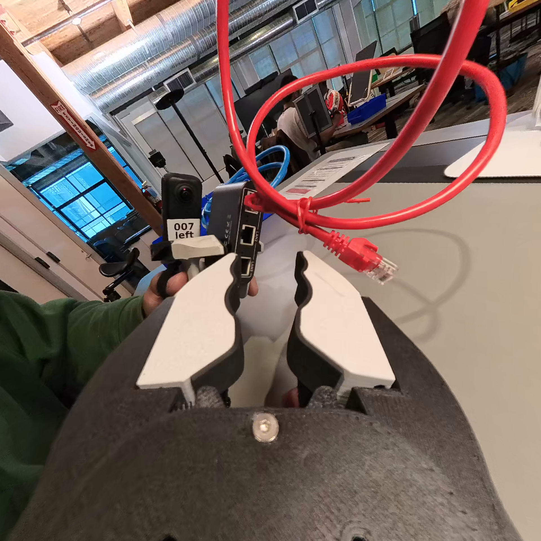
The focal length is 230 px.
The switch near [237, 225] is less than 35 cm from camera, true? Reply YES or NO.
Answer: YES.
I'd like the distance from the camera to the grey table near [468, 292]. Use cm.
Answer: The depth is 16.9 cm.
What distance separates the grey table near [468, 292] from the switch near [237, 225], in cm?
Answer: Around 17.8 cm, point to point.
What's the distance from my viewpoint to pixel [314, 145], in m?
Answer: Pixel [314, 145] sits about 2.121 m away.
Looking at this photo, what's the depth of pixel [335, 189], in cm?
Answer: Close to 47.0 cm.
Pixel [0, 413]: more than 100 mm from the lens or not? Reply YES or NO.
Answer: YES.
